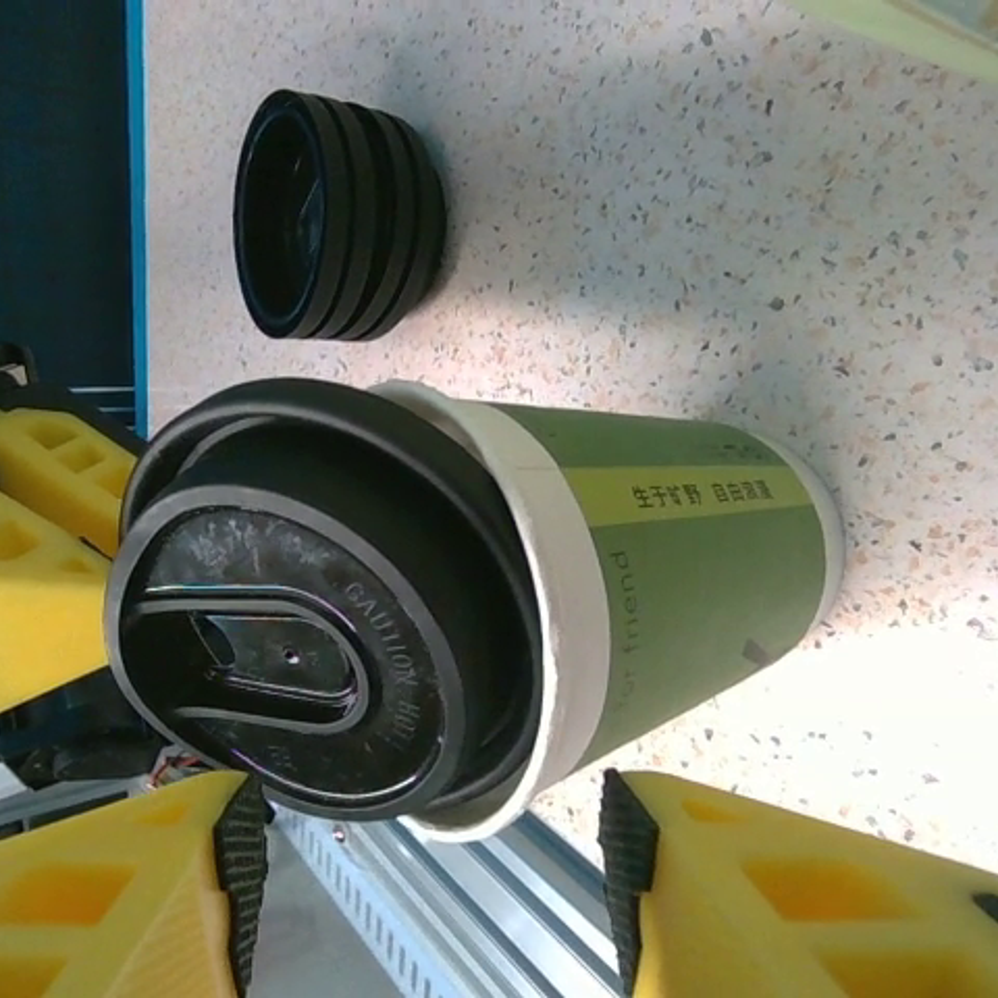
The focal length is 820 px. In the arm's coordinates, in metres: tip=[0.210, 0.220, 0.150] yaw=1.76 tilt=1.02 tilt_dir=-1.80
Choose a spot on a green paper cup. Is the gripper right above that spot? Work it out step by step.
Green paper cup: at (680, 539)
Spot straight below the gripper: (985, 623)
Offset right in the image ≈ -0.024 m
Offset up in the image ≈ 0.022 m
Image right, in the arm's axes = (cos(yaw), sin(yaw)) = (cos(1.76), sin(1.76)) = (-0.188, 0.982)
Image up, in the arm's axes = (-sin(yaw), cos(yaw)) = (-0.982, -0.188)
Move = offset right × image right + offset up × image up = -0.024 × (-0.188, 0.982) + 0.022 × (-0.982, -0.188) = (-0.017, -0.028) m
New position = tip + move = (0.210, 0.220) + (-0.017, -0.028) = (0.193, 0.192) m
Distance to move = √((-0.017)² + (-0.028)²) = 0.033 m
Lined up (within 0.02 m)? 0.033 ≥ 0.02, so no
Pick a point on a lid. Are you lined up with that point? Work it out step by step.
Lid: at (321, 603)
Spot straight below the gripper: (985, 623)
Offset right in the image ≈ -0.037 m
Offset up in the image ≈ 0.016 m
Image right, in the arm's axes = (cos(yaw), sin(yaw)) = (cos(1.76), sin(1.76)) = (-0.188, 0.982)
Image up, in the arm's axes = (-sin(yaw), cos(yaw)) = (-0.982, -0.188)
Move = offset right × image right + offset up × image up = -0.037 × (-0.188, 0.982) + 0.016 × (-0.982, -0.188) = (-0.009, -0.039) m
New position = tip + move = (0.210, 0.220) + (-0.009, -0.039) = (0.201, 0.181) m
Distance to move = √((-0.009)² + (-0.039)²) = 0.040 m
Lined up (within 0.02 m)? 0.040 ≥ 0.02, so no
